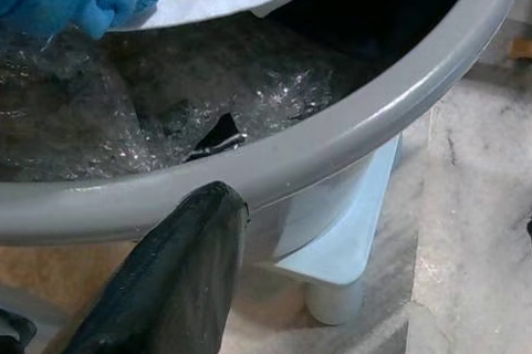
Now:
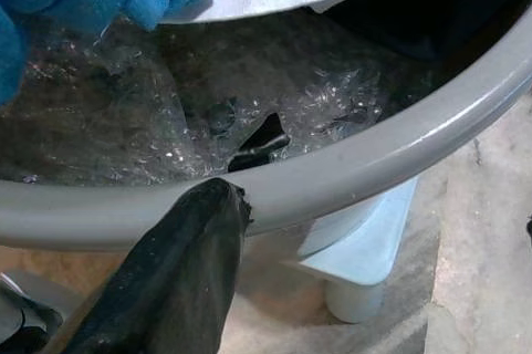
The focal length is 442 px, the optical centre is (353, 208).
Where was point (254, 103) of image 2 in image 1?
[206, 104]
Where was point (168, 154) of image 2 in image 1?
[122, 154]
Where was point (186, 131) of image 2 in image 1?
[139, 131]
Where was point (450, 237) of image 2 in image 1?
[428, 236]
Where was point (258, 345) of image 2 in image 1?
[240, 350]
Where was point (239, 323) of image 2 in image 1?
hidden
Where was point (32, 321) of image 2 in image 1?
[4, 330]
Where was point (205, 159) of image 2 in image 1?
[160, 159]
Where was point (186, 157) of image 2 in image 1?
[141, 157]
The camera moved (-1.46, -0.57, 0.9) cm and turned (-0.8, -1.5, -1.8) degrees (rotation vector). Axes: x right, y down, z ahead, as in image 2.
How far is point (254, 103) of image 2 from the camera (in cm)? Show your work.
In image 1: (206, 104)
Lens distortion: small
With the camera's turn undone = (206, 104) rotated by (0.8, 1.5, 1.8) degrees = (222, 94)
Parallax in x = 222 − 254 = -32 px
Pixels from centre = 222 − 353 = -131 px
Depth = (focal length × move right − pixels from centre × move ahead) / parallax = (442 × (-1.46) − (-131) × 0.9) / (-32) = (-645.32 − (-117.9)) / (-32) = -527.42 / (-32) = 16.5 cm
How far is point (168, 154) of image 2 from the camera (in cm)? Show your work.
In image 1: (122, 154)
Lens distortion: small
With the camera's turn undone = (122, 154) rotated by (0.8, 1.5, 1.8) degrees = (138, 142)
Parallax in x = 138 − 168 = -30 px
Pixels from centre = 138 − 353 = -215 px
Depth = (focal length × move right − pixels from centre × move ahead) / parallax = (442 × (-1.46) − (-215) × 0.9) / (-30) = (-645.32 − (-193.5)) / (-30) = -451.82 / (-30) = 15.1 cm
